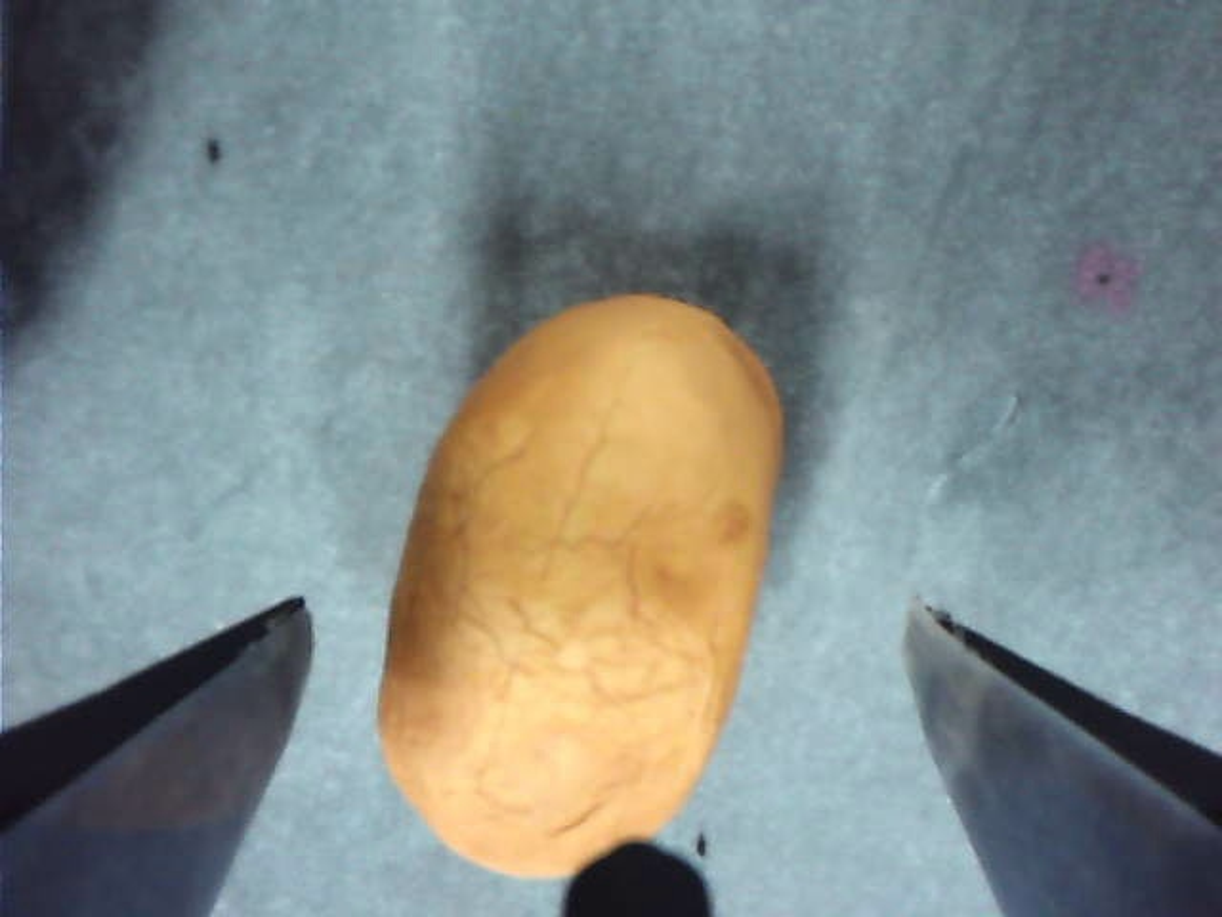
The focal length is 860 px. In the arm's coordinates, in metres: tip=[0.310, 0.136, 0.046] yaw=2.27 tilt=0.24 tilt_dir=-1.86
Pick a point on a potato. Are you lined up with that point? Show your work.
Potato: at (587, 549)
Going straight down, the gripper lands at: (625, 622)
Gap right in the image ≈ -0.004 m
Gap up in the image ≈ 0.016 m
Image right, in the arm's axes = (cos(yaw), sin(yaw)) = (cos(2.27), sin(2.27)) = (-0.644, 0.765)
Image up, in the arm's axes = (-sin(yaw), cos(yaw)) = (-0.765, -0.644)
Move = gap right × image right + gap up × image up = -0.004 × (-0.644, 0.765) + 0.016 × (-0.765, -0.644) = (-0.010, -0.013) m
Goal = tip + move = (0.310, 0.136) + (-0.010, -0.013) = (0.300, 0.123) m
Distance to move = √((-0.010)² + (-0.013)²) = 0.016 m
Lined up (within 0.02 m)? 0.016 < 0.02, so yes
